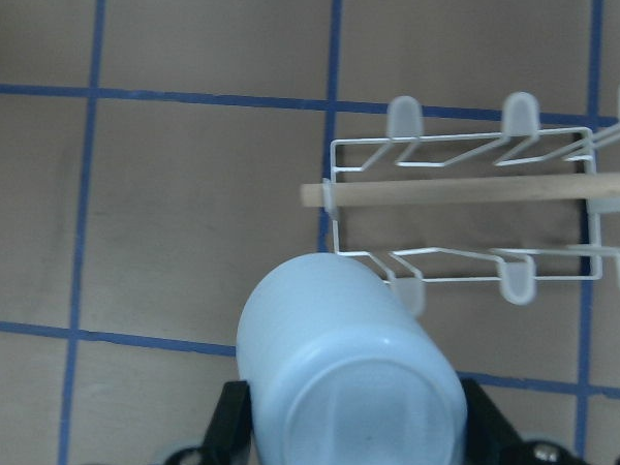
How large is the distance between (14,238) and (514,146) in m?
0.497

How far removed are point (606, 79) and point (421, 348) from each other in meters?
0.420

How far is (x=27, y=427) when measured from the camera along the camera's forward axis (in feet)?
1.573

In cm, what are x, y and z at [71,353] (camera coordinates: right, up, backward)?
(-23.5, -12.0, -47.6)

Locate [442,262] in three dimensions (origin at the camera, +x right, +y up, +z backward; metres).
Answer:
(0.122, -0.028, -0.439)

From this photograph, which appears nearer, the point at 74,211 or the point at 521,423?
the point at 521,423

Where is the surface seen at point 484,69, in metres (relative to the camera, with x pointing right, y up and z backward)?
(0.162, 0.152, -0.441)

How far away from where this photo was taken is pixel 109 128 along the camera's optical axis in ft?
1.571

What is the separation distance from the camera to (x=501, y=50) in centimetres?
43.9

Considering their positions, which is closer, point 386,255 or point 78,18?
point 386,255

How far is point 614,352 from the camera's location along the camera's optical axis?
421mm

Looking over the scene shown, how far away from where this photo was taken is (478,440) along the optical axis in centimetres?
13.1

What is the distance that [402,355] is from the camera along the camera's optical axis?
127 millimetres

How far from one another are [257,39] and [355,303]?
1.270 feet

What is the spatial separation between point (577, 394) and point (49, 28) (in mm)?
622

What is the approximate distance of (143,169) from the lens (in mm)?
474

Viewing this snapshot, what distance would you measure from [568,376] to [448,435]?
0.360m

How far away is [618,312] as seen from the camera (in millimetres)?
422

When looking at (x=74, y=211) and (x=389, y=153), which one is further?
(x=74, y=211)

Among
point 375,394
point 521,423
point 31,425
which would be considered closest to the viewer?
point 375,394

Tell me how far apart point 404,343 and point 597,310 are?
378 mm

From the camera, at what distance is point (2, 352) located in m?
0.485

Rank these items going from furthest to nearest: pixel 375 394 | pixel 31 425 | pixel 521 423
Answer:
pixel 31 425 > pixel 521 423 > pixel 375 394
